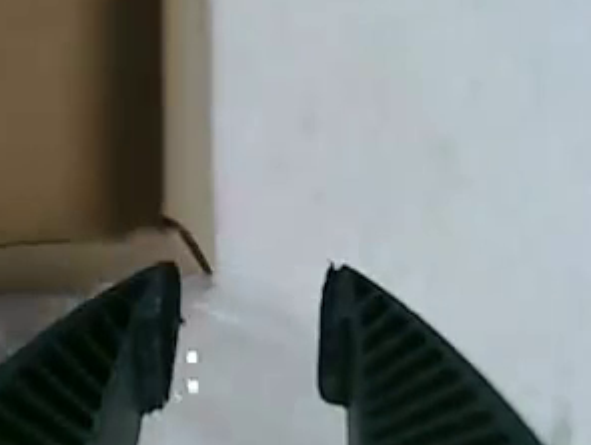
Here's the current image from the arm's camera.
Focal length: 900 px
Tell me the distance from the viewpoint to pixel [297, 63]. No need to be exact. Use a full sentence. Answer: Looking through the camera, pixel [297, 63] is about 28 cm away.
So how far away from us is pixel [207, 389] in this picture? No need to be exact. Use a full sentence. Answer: Looking through the camera, pixel [207, 389] is about 24 cm away.
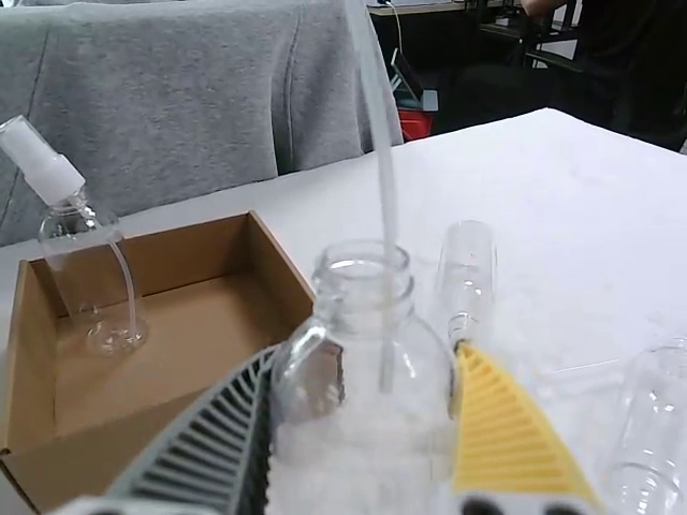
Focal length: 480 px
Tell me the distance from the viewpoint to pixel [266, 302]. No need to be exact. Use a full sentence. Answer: Looking through the camera, pixel [266, 302] is about 43 cm away.
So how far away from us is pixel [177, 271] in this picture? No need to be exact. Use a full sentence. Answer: Looking through the camera, pixel [177, 271] is about 44 cm away.
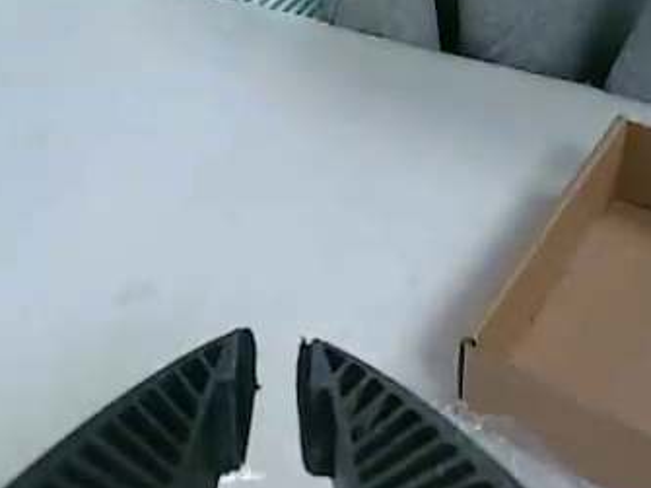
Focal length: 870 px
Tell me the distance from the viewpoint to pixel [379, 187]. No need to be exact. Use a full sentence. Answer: Looking through the camera, pixel [379, 187] is about 45 cm away.
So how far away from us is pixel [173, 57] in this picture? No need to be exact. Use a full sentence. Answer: Looking through the camera, pixel [173, 57] is about 53 cm away.
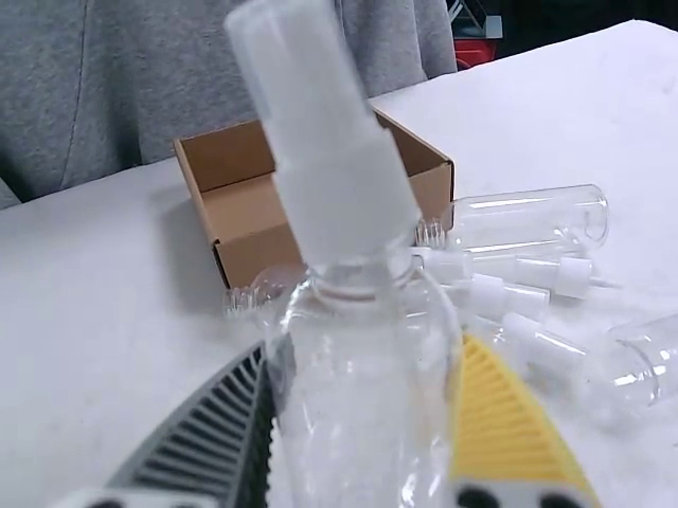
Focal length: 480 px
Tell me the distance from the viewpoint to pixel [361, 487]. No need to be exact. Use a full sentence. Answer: Looking through the camera, pixel [361, 487] is about 14 cm away.
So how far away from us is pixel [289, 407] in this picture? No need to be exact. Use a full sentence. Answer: Looking through the camera, pixel [289, 407] is about 14 cm away.
